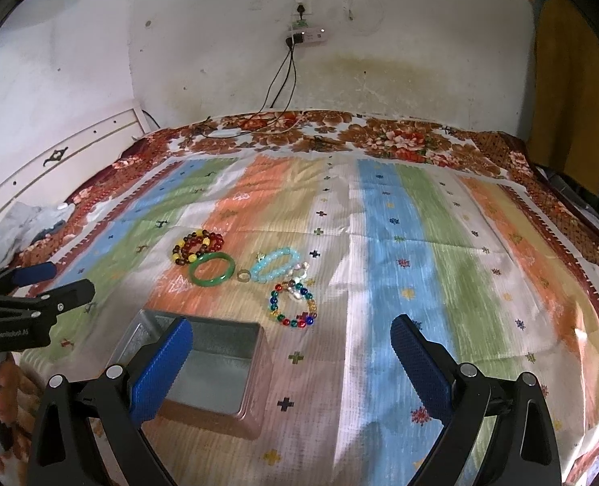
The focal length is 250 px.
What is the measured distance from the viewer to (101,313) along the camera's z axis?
0.914ft

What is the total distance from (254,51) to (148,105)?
0.678 meters

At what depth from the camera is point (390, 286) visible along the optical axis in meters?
0.329

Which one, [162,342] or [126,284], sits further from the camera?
[126,284]

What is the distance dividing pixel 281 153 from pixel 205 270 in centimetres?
54.0

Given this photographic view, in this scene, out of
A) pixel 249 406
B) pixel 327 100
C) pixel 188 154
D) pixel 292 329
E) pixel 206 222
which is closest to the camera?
pixel 249 406

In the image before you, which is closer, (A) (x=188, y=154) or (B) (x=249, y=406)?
(B) (x=249, y=406)

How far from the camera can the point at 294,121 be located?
98.1 cm

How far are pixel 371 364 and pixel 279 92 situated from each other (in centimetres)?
111.3

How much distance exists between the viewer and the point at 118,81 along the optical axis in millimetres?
856

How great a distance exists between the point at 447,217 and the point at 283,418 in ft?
1.603

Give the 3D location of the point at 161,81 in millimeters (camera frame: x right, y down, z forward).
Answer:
(-726, -870, 963)

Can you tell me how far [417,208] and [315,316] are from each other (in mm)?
352

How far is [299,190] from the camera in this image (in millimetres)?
565

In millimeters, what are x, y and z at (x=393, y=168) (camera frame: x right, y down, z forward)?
(278, -222, 675)

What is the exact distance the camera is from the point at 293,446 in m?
0.164

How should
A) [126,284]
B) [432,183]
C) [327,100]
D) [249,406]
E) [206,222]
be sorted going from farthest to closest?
[327,100] → [432,183] → [206,222] → [126,284] → [249,406]

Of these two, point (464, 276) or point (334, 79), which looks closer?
point (464, 276)

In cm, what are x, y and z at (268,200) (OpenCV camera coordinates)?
(-6.7, -9.2, 53.0)

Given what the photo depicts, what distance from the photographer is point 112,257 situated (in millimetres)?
392

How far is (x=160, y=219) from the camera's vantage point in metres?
0.493

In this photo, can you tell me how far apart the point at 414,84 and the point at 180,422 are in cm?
126.1

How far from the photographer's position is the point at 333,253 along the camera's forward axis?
0.384 meters
